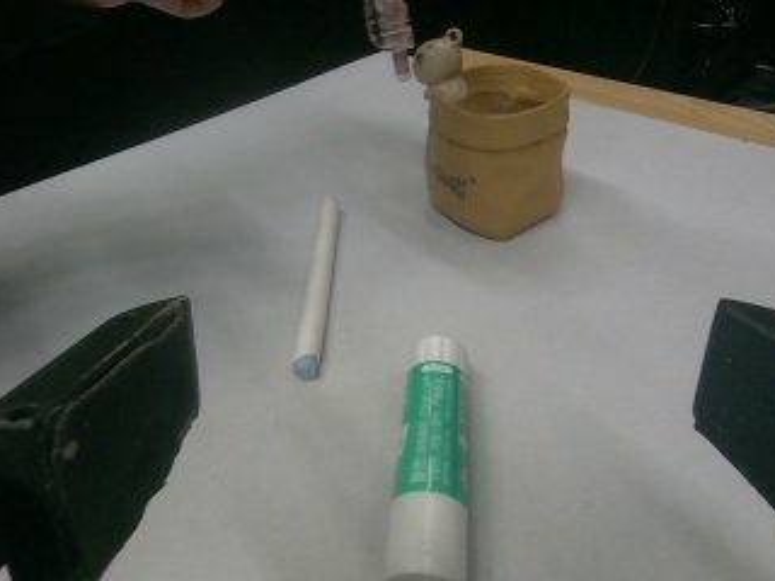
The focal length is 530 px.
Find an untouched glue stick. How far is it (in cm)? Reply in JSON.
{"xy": [425, 555], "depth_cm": 15.4}
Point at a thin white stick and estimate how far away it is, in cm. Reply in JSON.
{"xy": [323, 265], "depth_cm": 29.6}
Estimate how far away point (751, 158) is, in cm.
33.8
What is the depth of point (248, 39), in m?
0.55
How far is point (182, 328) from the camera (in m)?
0.08
